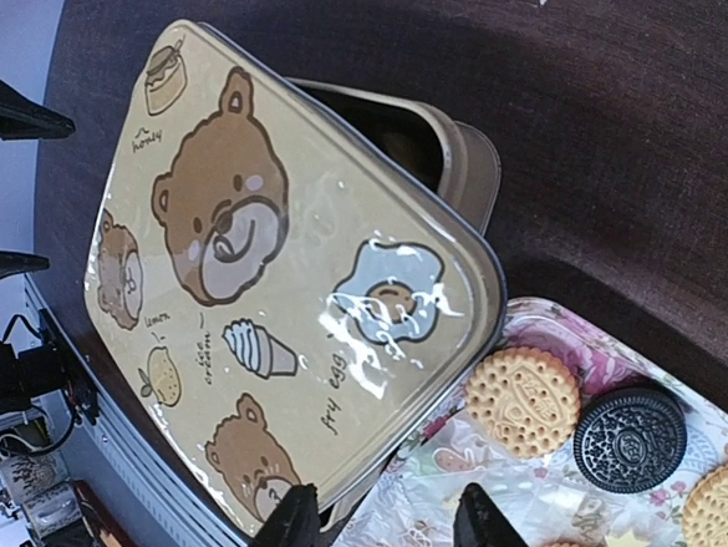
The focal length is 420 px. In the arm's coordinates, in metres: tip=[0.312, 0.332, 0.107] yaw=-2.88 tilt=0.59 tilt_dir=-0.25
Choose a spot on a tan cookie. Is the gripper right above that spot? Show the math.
Tan cookie: at (523, 393)
Going straight down, the gripper lands at: (486, 389)
Error right in the image: about 0.015 m
Error up in the image: about 0.000 m
Image right, in the arm's axes = (cos(yaw), sin(yaw)) = (cos(-2.88), sin(-2.88)) = (-0.966, -0.259)
Image up, in the arm's axes = (-sin(yaw), cos(yaw)) = (0.259, -0.966)
Move = error right * image right + error up * image up = 0.015 * (-0.966, -0.259) + 0.000 * (0.259, -0.966) = (-0.014, -0.004) m
Target = tip + move = (0.312, 0.332) + (-0.014, -0.004) = (0.298, 0.328) m
Length of the move = sqrt((-0.014)^2 + (-0.004)^2) = 0.015 m
Lined up (within 0.02 m)? 0.015 < 0.02, so yes
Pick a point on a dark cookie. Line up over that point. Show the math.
Dark cookie: at (630, 439)
Going straight down, the gripper lands at: (486, 389)
Error right in the image: about 0.060 m
Error up in the image: about -0.013 m
Image right, in the arm's axes = (cos(yaw), sin(yaw)) = (cos(-2.88), sin(-2.88)) = (-0.966, -0.259)
Image up, in the arm's axes = (-sin(yaw), cos(yaw)) = (0.259, -0.966)
Move = error right * image right + error up * image up = 0.060 * (-0.966, -0.259) + (-0.013) * (0.259, -0.966) = (-0.061, -0.003) m
Target = tip + move = (0.312, 0.332) + (-0.061, -0.003) = (0.251, 0.329) m
Length of the move = sqrt((-0.061)^2 + (-0.003)^2) = 0.061 m
Lined up before the move (within 0.02 m)? 0.061 >= 0.02, so no
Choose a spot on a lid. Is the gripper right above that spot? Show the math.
Lid: at (288, 299)
Going straight down, the gripper lands at: (486, 389)
Error right in the image: about -0.050 m
Error up in the image: about 0.041 m
Image right, in the arm's axes = (cos(yaw), sin(yaw)) = (cos(-2.88), sin(-2.88)) = (-0.966, -0.259)
Image up, in the arm's axes = (-sin(yaw), cos(yaw)) = (0.259, -0.966)
Move = error right * image right + error up * image up = -0.050 * (-0.966, -0.259) + 0.041 * (0.259, -0.966) = (0.059, -0.027) m
Target = tip + move = (0.312, 0.332) + (0.059, -0.027) = (0.371, 0.305) m
Length of the move = sqrt(0.059^2 + (-0.027)^2) = 0.065 m
Lined up (within 0.02 m)? 0.065 >= 0.02, so no
